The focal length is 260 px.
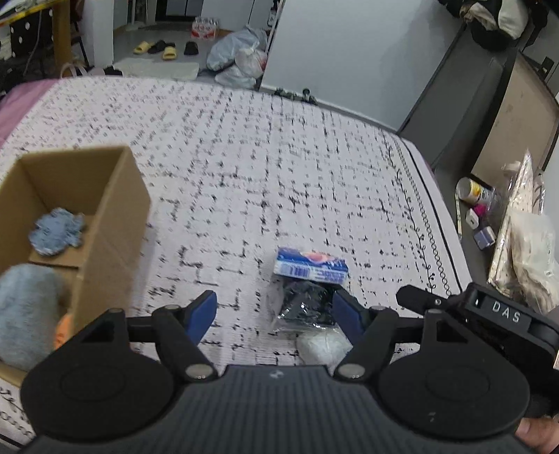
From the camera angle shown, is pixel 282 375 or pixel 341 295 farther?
pixel 341 295

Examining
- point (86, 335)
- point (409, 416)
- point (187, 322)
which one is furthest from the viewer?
point (187, 322)

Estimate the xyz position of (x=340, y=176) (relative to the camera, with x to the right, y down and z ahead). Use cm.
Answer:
(10.5, -9.3, 40.5)

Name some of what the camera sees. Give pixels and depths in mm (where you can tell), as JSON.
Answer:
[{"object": "grey fluffy toy", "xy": [28, 311]}, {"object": "blue plush", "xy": [57, 232], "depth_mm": 202}, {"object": "cardboard box", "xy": [115, 223], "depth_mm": 165}, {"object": "blue-and-white tissue pack", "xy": [311, 267], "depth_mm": 246}, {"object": "patterned bedspread", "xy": [279, 156], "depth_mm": 390}, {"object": "clear bag", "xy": [302, 307]}]

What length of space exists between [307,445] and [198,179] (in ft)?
1.082

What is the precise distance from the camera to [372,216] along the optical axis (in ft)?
1.220

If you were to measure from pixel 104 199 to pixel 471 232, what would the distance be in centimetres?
66.3

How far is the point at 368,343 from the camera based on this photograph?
0.239 feet

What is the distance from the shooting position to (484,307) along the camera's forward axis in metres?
0.112

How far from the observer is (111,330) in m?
0.077

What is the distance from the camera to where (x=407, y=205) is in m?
0.407

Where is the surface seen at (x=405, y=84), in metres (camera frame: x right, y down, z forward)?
(0.753, -0.868, 1.194)

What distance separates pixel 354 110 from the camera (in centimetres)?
140.3

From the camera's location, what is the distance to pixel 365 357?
0.215 feet

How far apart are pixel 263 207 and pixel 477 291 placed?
0.258 meters

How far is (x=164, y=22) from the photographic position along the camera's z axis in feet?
6.618

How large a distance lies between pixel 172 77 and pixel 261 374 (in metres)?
1.679

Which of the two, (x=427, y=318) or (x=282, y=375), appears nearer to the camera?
(x=282, y=375)
